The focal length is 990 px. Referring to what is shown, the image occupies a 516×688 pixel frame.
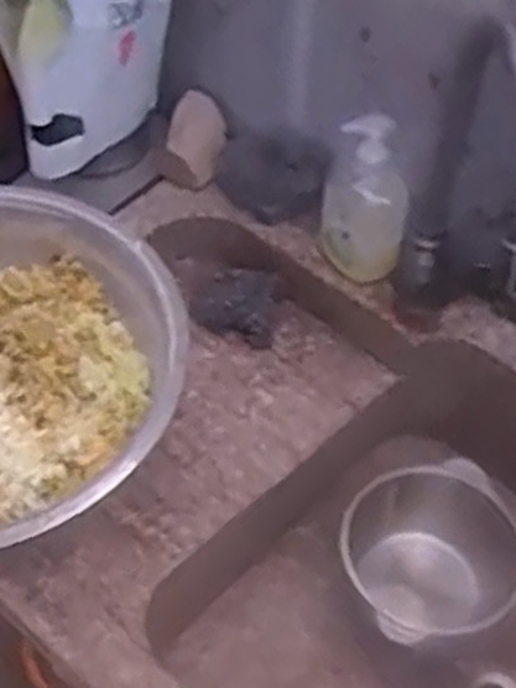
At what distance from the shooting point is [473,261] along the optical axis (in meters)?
0.98

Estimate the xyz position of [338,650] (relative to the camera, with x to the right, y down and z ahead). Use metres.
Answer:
(0.083, 0.316, 0.990)

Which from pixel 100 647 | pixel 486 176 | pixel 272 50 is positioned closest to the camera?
pixel 100 647

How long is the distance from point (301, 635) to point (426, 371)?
31.1 centimetres

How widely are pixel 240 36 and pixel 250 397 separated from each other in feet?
1.27

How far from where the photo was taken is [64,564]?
2.739 feet

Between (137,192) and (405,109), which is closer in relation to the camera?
(405,109)

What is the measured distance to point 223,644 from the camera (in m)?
0.98

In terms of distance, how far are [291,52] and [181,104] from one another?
176 mm

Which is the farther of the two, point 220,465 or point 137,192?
point 137,192

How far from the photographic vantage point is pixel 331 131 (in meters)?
1.05

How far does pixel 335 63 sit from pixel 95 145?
0.905ft

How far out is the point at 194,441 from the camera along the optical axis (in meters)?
0.97

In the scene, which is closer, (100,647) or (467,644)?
(100,647)

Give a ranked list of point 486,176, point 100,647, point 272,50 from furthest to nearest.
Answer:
point 272,50 > point 486,176 > point 100,647

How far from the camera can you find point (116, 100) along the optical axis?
1.08m

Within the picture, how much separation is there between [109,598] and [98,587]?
1.5 cm

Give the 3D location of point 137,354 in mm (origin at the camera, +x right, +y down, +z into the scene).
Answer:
(-112, 11, 920)

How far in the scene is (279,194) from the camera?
1101 mm

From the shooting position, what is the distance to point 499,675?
3.135 feet

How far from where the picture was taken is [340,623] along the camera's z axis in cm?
100.6

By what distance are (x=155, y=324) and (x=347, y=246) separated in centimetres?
25.3

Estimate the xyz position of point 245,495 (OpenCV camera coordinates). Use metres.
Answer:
(-0.012, 0.146, 0.934)
